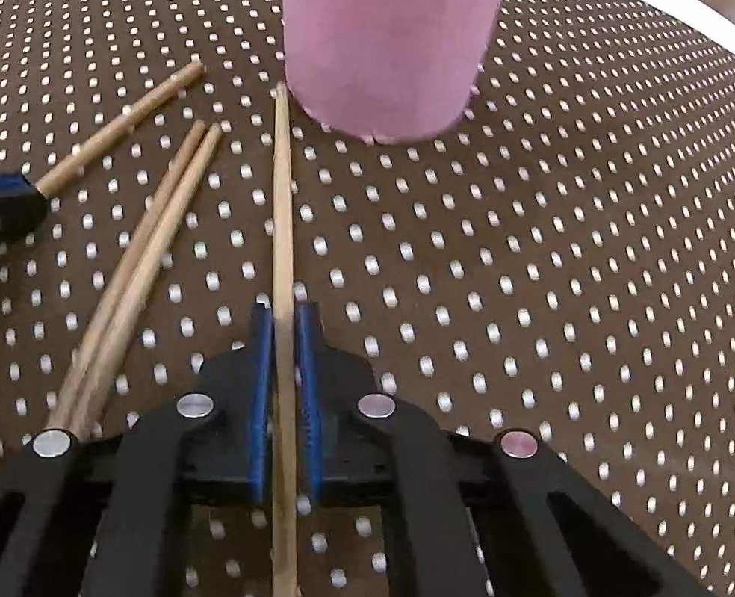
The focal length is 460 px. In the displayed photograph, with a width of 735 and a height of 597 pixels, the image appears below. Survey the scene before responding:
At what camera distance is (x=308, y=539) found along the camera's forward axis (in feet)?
0.359

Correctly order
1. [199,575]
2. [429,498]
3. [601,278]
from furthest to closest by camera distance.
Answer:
[601,278] → [199,575] → [429,498]

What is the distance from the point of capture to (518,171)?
164mm

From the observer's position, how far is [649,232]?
162 millimetres

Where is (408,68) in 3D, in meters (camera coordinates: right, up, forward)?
(0.015, 0.071, 0.132)

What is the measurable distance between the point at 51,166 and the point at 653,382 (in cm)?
23.3

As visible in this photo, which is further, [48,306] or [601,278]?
[601,278]

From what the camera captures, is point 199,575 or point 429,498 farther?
point 199,575

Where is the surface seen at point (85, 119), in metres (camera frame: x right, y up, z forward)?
(-0.110, 0.068, 0.147)

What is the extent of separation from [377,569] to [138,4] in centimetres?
26.1

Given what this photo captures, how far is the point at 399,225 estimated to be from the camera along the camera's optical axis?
14.8 cm

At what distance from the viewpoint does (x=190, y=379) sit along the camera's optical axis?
4.73 inches

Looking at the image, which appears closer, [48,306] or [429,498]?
[429,498]

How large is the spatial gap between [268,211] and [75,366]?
0.078 m

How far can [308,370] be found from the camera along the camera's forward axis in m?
0.086

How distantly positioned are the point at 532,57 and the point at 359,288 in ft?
0.491

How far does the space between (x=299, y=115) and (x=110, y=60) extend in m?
0.094

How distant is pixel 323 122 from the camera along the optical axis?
161 mm

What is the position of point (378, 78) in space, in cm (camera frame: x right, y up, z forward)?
(0.5, 7.0, 13.7)

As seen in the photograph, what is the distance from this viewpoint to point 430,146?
0.163 m

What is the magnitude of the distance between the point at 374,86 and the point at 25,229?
13.0 centimetres

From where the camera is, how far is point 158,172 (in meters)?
0.143

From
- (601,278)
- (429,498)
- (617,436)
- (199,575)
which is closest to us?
(429,498)
